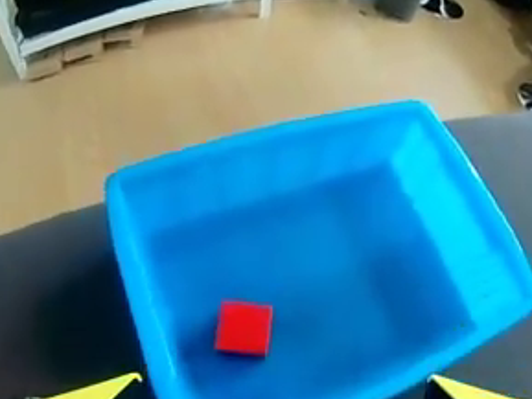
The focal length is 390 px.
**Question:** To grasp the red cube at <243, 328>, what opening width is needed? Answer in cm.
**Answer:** 3.0 cm

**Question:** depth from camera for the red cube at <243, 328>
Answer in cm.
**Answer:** 21.5 cm

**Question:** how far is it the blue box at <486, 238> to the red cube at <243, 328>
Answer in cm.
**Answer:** 16.7 cm

